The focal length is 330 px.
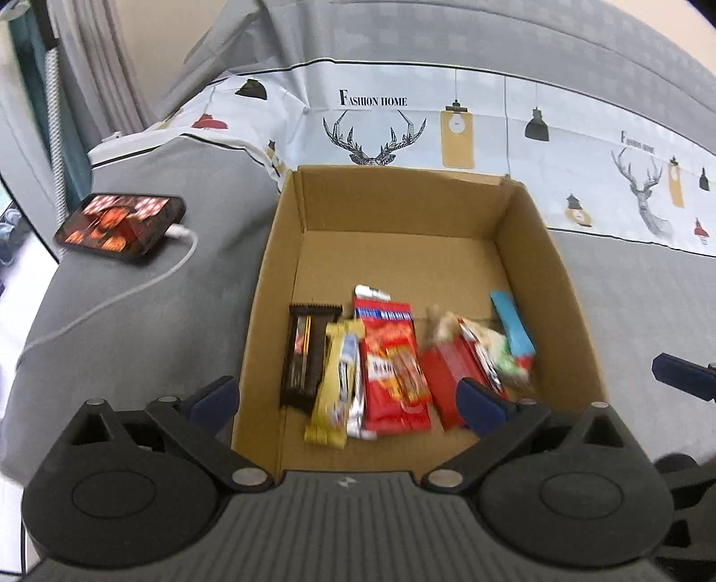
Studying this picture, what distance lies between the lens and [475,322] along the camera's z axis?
0.358 metres

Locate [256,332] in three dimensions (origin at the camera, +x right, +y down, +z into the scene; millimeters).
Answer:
(-72, 26, 249)

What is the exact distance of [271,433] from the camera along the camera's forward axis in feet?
0.869

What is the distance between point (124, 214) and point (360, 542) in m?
0.327

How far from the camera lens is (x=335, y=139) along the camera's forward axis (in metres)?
0.534

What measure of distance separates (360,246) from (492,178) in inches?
7.40

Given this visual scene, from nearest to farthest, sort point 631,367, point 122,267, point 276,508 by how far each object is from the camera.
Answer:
point 276,508, point 122,267, point 631,367

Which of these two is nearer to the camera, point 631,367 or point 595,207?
point 631,367

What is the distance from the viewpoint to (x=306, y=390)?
298mm

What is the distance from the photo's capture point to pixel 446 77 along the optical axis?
1.570 feet

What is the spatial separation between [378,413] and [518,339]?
0.524ft

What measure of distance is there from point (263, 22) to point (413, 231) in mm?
467

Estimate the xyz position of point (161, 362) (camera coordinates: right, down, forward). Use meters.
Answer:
(-0.141, 0.048, 0.218)

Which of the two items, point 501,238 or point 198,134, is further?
point 501,238

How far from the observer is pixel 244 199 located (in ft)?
1.140

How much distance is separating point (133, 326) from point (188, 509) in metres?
0.216

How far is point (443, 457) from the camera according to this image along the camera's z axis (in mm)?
275

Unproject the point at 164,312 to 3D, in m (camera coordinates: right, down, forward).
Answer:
(-0.145, 0.011, 0.233)

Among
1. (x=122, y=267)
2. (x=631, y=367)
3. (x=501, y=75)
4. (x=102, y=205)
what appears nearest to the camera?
(x=122, y=267)

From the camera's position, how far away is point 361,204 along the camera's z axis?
0.399 meters

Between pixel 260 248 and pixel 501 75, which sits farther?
pixel 501 75

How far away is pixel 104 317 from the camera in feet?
0.677

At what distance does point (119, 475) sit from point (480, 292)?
0.392 metres
